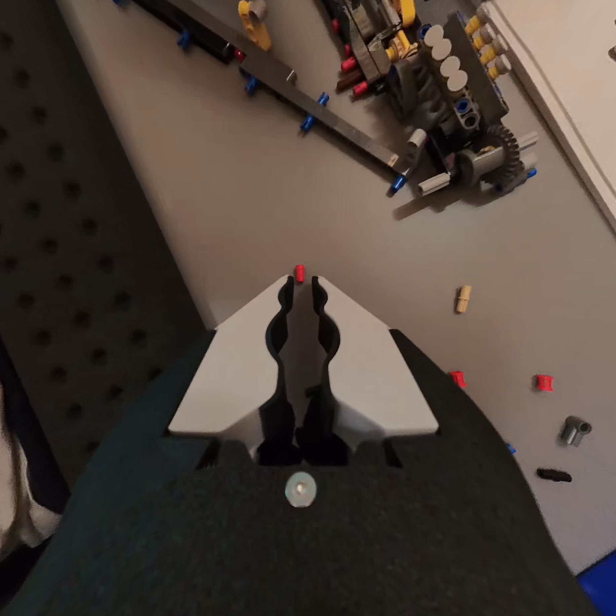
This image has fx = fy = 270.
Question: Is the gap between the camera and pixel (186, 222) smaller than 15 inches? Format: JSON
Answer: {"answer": true}

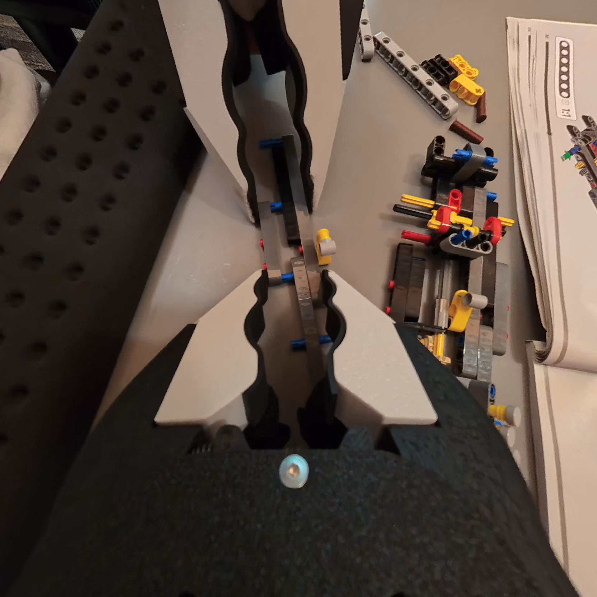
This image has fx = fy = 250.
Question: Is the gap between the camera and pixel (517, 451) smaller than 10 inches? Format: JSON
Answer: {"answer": true}

